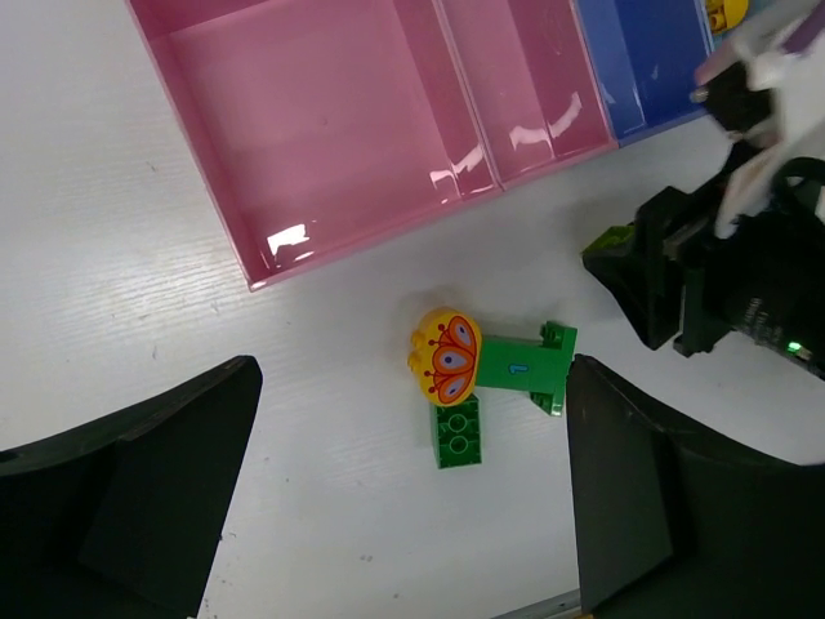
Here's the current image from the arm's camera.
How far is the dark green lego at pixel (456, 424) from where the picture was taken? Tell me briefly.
Roughly 35.7 cm.
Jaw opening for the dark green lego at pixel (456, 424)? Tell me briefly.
3.3 cm
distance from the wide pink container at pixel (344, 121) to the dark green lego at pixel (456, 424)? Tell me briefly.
Approximately 21.9 cm.
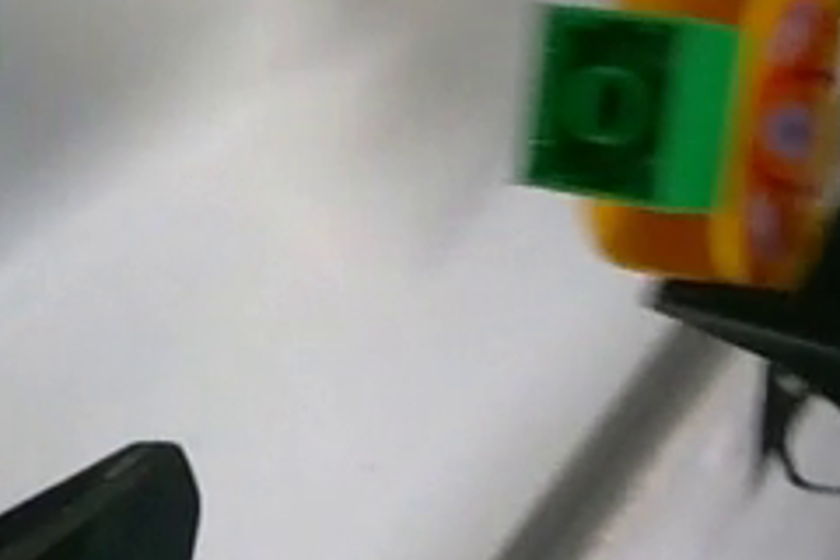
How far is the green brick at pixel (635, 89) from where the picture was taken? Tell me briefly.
Roughly 22.8 cm.
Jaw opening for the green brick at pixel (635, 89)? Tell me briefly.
3.4 cm
